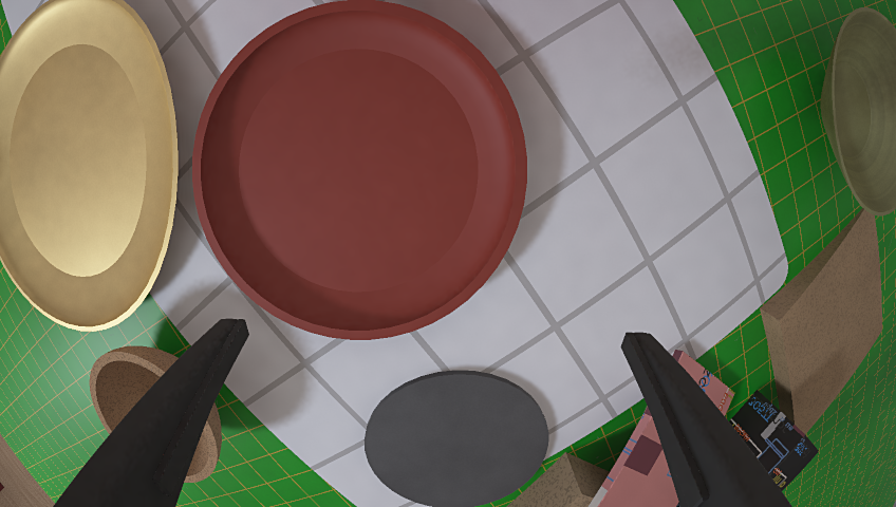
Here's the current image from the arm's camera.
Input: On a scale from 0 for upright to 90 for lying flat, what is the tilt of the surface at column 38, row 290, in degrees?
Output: around 62°
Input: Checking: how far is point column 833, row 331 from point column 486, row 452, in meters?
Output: around 0.240 m
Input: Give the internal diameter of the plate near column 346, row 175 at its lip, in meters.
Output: around 0.131 m
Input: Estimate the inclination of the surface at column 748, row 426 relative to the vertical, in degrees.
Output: around 0°
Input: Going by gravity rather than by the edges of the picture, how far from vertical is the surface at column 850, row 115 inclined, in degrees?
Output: around 90°
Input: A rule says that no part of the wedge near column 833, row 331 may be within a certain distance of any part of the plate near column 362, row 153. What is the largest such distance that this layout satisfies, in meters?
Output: around 0.161 m
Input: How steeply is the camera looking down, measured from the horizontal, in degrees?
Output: around 74°
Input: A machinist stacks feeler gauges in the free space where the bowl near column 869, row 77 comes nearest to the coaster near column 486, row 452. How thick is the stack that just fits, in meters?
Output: around 0.198 m
